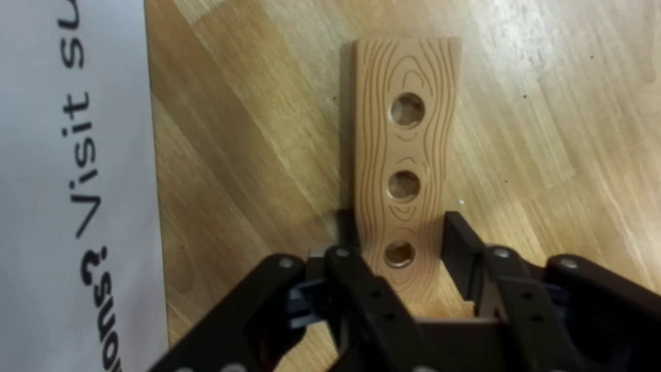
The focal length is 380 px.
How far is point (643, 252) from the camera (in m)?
0.18
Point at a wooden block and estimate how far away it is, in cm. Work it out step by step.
Position in the image: (405, 150)
Opposite edges: (353, 164), (445, 172)
Size in the image = √((445 − 353)² + (172 − 164)²) = 92 px
Real size ≈ 3.6 cm
Distance from the camera = focal length × real size ÷ size in the image = 380 × 3.6 ÷ 92 = 14.9 cm
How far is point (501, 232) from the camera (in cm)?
17.0
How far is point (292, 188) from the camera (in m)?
0.16
